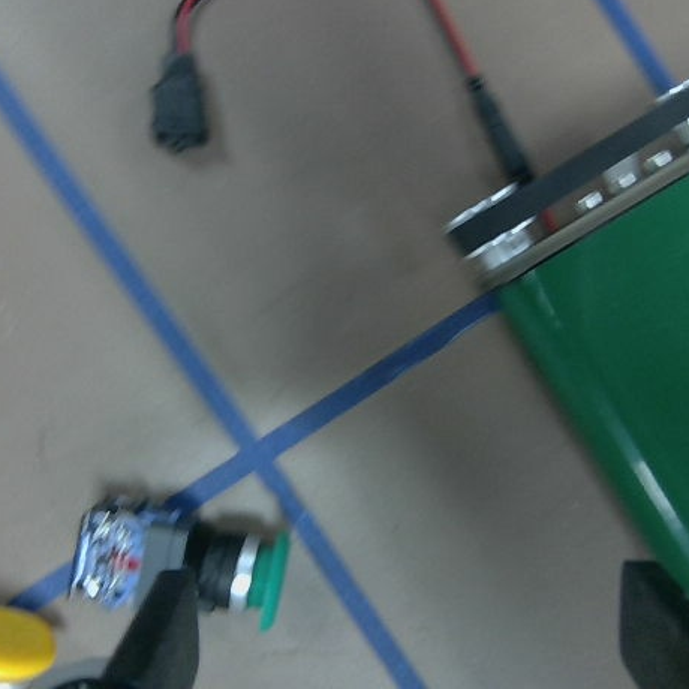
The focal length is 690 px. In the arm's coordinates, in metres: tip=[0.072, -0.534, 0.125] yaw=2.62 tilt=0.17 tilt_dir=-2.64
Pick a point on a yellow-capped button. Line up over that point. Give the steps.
Yellow-capped button: pixel (3, 643)
Going straight down, the gripper lands at: (353, 479)
Offset right in the picture ~ -0.134 m
Offset up in the picture ~ -0.052 m
Picture right, in the arm's axes = (cos(yaw), sin(yaw)) = (cos(2.62), sin(2.62)) = (-0.867, 0.498)
Picture up, in the arm's axes = (-sin(yaw), cos(yaw)) = (-0.498, -0.867)
Move = offset right * picture right + offset up * picture up = -0.134 * (-0.867, 0.498) + (-0.052) * (-0.498, -0.867) = (0.142, -0.022) m
Goal = tip + move = (0.072, -0.534) + (0.142, -0.022) = (0.214, -0.556) m
Distance to move = sqrt(0.142**2 + (-0.022)**2) = 0.144 m
Lined up to begin with (within 0.02 m)? 0.144 >= 0.02, so no
